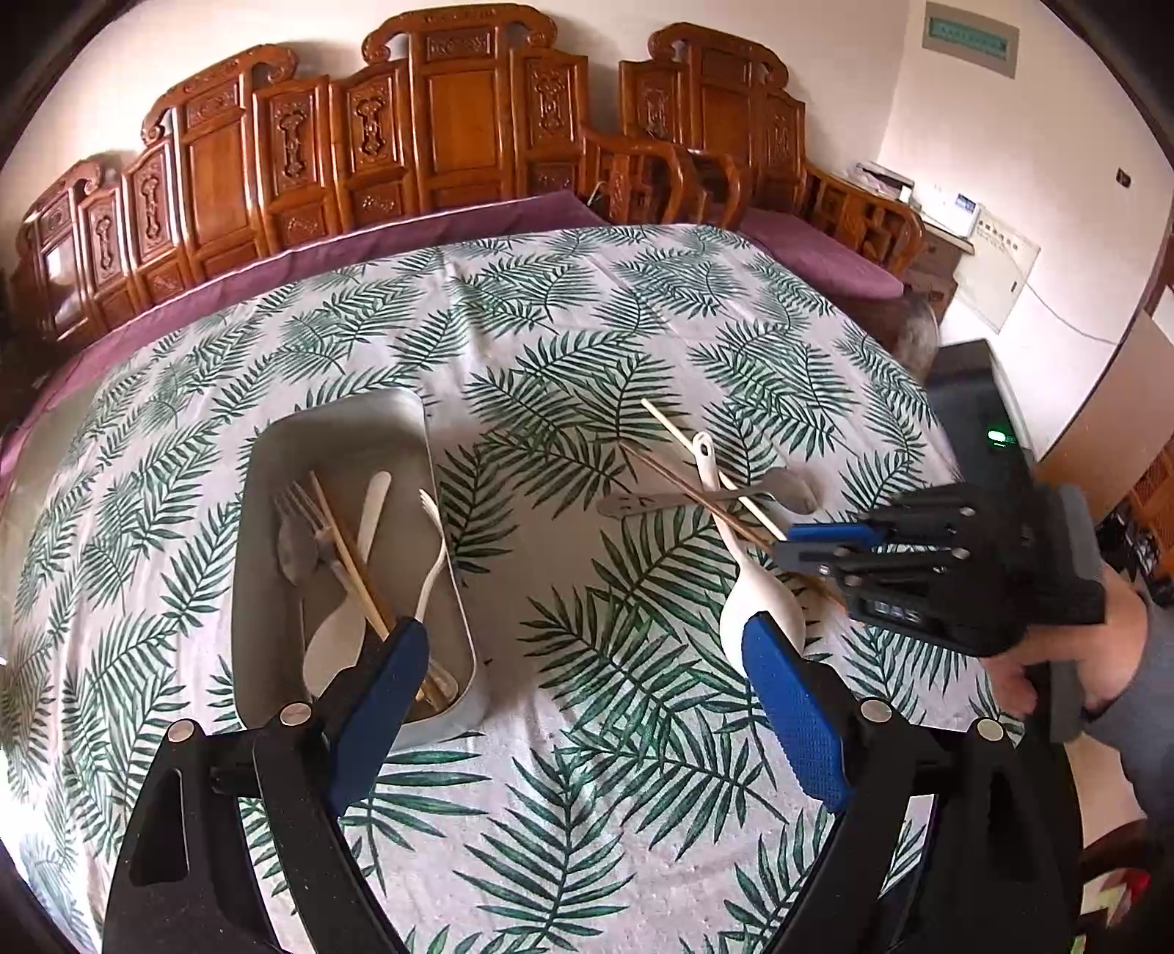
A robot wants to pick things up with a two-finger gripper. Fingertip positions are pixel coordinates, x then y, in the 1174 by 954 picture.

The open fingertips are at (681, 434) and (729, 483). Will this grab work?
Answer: No

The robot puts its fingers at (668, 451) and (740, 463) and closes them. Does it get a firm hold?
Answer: Yes

